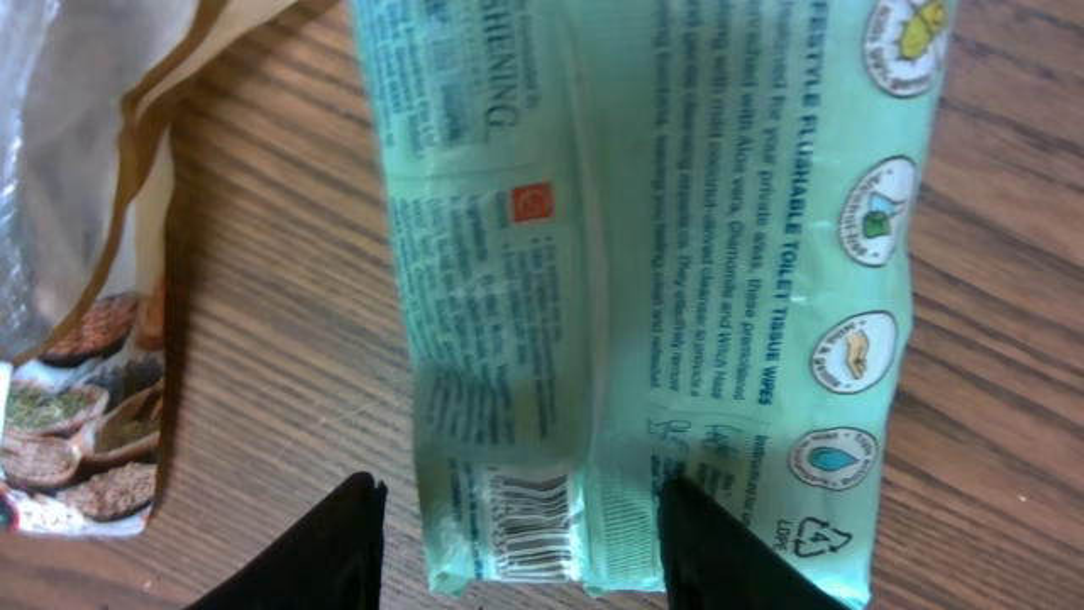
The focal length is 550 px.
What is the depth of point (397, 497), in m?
0.119
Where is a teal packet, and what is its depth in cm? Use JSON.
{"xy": [656, 151], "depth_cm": 6.7}
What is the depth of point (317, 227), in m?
0.104
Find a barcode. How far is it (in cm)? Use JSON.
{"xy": [529, 499], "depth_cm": 8.9}
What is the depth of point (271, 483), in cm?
12.3
